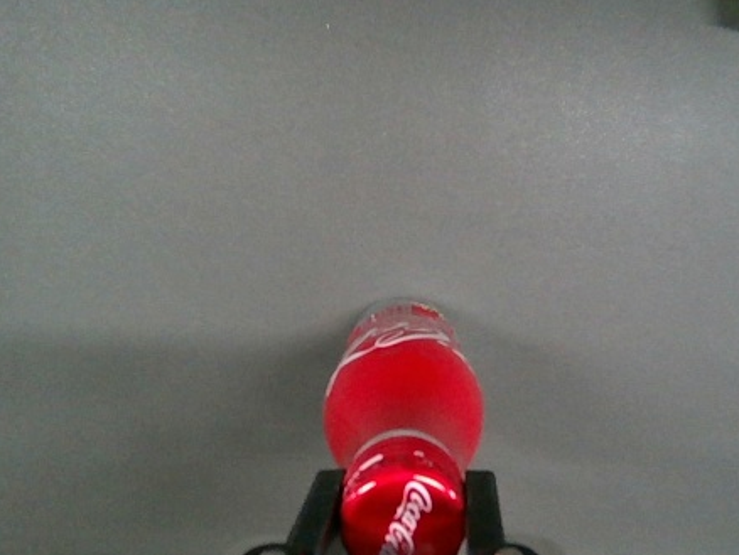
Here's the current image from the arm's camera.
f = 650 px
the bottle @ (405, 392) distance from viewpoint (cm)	18
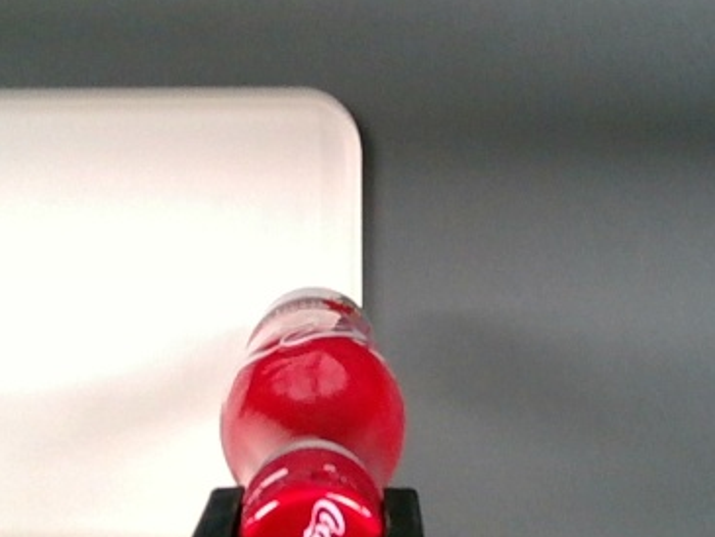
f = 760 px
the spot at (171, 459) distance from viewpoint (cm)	44
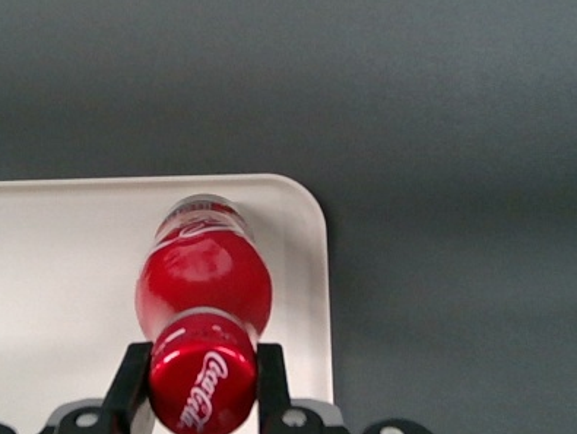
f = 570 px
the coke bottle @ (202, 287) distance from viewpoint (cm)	17
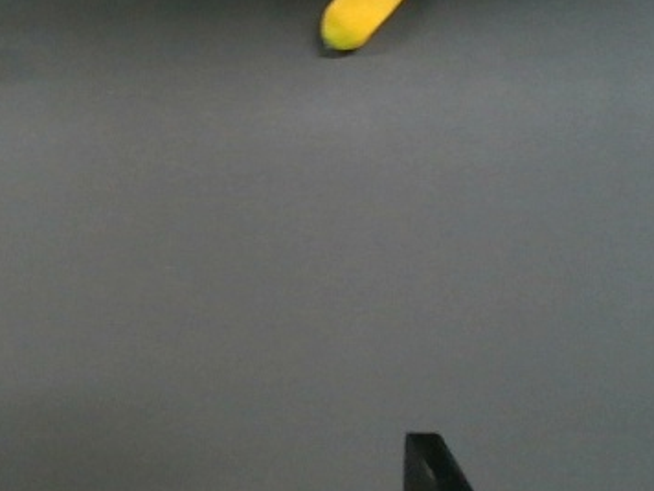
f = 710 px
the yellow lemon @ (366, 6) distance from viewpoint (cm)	57
